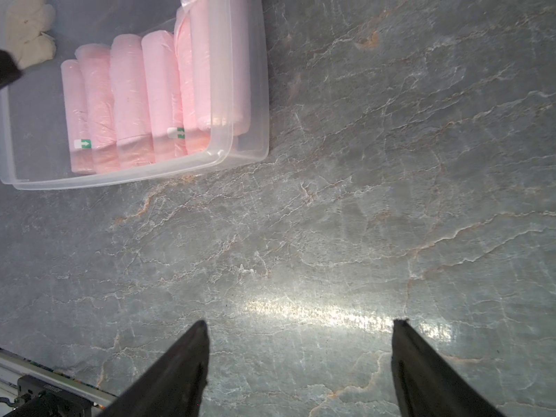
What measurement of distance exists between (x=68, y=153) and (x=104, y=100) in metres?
0.185

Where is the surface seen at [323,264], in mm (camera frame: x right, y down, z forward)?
(46, 51, 228)

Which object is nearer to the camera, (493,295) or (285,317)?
(493,295)

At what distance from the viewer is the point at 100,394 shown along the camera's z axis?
1.277 ft

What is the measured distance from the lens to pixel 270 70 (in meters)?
0.240

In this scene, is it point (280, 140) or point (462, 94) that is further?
point (280, 140)

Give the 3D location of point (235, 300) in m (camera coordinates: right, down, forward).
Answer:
(-0.048, 0.098, 0.274)

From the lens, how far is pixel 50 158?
410 millimetres

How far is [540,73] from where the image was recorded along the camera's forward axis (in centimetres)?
15.3

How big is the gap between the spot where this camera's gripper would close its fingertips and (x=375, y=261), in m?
0.137

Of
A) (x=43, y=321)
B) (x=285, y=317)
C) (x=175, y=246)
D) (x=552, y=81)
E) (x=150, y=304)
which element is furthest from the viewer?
(x=43, y=321)

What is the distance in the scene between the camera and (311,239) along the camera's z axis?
23.1cm

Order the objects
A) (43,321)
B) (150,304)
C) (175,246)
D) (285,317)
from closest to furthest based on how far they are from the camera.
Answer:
(285,317) < (175,246) < (150,304) < (43,321)

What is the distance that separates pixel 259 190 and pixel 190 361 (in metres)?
0.180

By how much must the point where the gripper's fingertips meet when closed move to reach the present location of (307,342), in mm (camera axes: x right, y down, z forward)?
(23, 79, 143)

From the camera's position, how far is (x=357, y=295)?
21.5cm

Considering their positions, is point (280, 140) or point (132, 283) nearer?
point (280, 140)

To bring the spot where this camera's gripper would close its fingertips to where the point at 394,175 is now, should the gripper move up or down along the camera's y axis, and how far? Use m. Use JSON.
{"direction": "up", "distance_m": 0.076}

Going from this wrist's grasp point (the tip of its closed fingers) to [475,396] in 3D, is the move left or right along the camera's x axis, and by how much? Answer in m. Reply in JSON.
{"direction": "right", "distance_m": 0.038}

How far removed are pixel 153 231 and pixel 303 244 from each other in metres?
0.209

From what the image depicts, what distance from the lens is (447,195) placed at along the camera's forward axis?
18.1cm

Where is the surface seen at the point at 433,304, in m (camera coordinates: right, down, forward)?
(0.132, 0.076, 0.189)

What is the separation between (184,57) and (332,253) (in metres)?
0.214

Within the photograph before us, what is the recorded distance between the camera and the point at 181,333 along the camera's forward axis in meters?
0.311

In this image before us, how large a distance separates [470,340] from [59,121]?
0.588m

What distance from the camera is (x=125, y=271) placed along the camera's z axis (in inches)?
13.77
